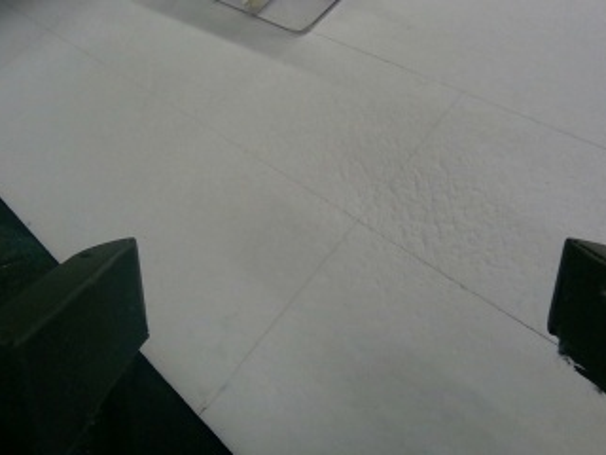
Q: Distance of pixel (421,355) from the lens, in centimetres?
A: about 16.3 cm
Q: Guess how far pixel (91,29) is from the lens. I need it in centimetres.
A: about 31.5 cm
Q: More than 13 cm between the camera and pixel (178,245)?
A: yes
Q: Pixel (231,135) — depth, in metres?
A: about 0.236 m
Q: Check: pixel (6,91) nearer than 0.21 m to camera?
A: no
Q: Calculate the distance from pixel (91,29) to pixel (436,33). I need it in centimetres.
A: about 25.4 cm
